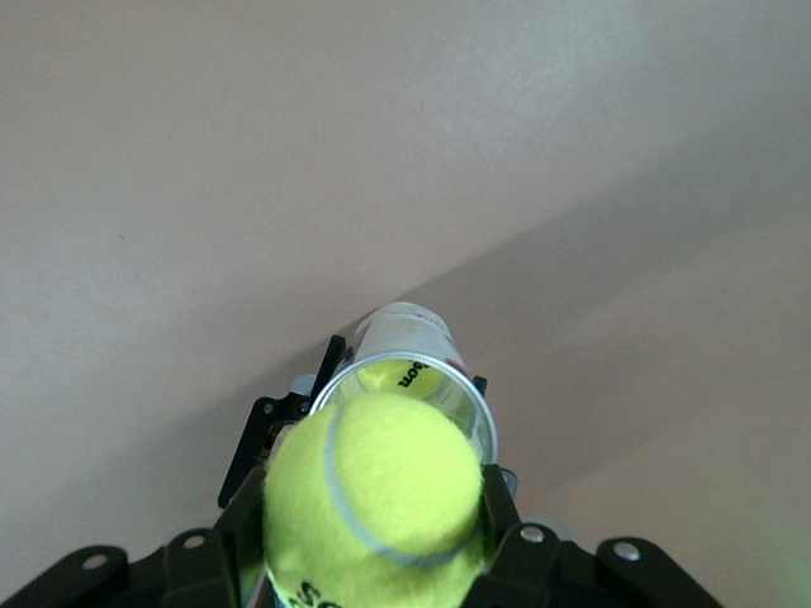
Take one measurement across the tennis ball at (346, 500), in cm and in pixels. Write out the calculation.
True size ≈ 5.9 cm
Edges: (264, 500), (479, 500)
Size in the image = 479 − 264 = 215 px
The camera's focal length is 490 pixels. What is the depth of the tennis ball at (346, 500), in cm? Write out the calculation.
Distance from the camera = focal length × true size ÷ size in the image = 490 × 5.9 ÷ 215 = 13.4 cm
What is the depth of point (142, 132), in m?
0.35
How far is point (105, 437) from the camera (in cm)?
39.7
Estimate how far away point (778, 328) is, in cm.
40.6
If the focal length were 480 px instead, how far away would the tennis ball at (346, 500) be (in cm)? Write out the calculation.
Distance from the camera = focal length × true size ÷ size in the image = 480 × 5.9 ÷ 215 = 13.2 cm
